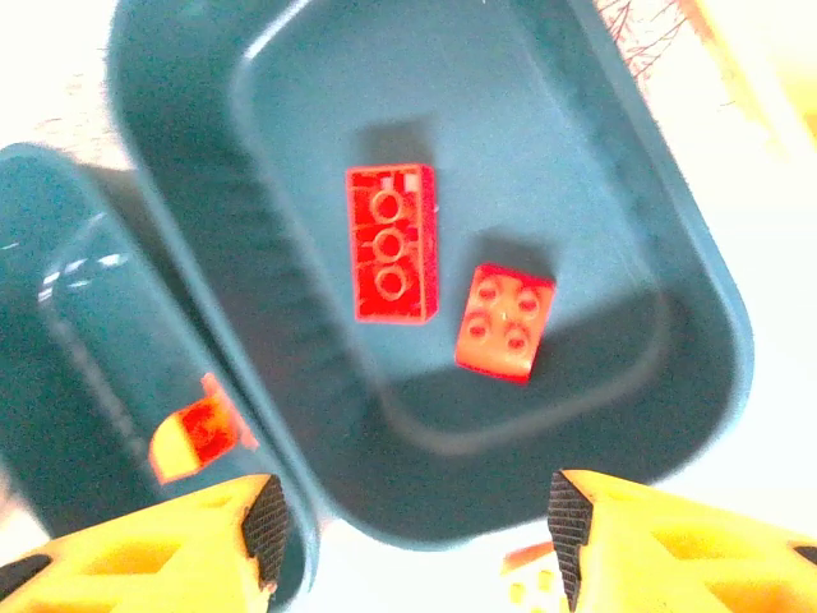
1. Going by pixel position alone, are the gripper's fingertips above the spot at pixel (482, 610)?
Yes.
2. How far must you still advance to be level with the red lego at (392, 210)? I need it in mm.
Looks like 134mm.
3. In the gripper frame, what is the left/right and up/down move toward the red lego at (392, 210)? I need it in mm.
Move the gripper 8mm left and 20mm up.
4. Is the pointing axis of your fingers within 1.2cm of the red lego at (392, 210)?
No.
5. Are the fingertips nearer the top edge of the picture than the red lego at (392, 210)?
No.
